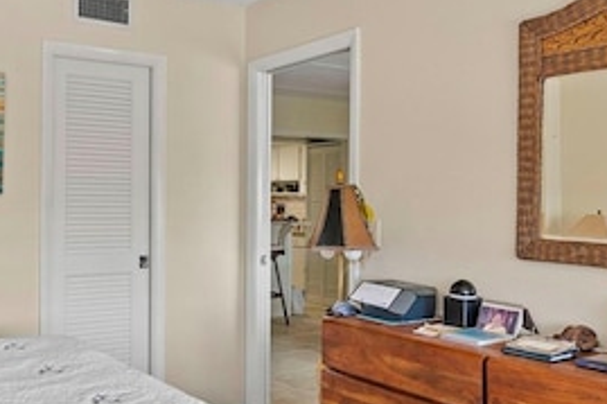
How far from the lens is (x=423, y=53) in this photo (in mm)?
3119

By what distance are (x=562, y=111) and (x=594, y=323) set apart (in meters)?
0.75

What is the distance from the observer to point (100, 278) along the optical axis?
3.57 m

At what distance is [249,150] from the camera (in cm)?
407

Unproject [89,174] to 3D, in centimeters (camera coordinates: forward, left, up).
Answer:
(352, 117, 15)

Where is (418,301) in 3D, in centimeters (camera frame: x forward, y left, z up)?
(288, -44, -40)

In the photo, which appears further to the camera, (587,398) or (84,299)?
(84,299)

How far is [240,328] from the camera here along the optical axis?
4146 mm

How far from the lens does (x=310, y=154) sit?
27.0ft

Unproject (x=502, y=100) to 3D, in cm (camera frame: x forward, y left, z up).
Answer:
(285, -74, 40)

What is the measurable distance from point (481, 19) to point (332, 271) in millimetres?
5802

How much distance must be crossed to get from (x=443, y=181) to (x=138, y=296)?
178cm

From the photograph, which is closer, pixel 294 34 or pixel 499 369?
pixel 499 369

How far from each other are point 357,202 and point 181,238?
1.21 m

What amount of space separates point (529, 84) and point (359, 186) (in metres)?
0.93

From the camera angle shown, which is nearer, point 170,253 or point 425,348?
point 425,348

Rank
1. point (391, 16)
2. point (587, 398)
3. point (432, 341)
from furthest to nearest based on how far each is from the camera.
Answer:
point (391, 16)
point (432, 341)
point (587, 398)

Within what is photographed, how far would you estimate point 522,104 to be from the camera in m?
2.76

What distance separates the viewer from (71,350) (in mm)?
2427

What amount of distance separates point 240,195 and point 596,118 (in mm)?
2084

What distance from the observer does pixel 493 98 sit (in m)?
2.88

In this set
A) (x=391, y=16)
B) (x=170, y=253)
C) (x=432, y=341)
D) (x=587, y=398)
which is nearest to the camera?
(x=587, y=398)

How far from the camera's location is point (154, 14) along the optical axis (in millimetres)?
3723
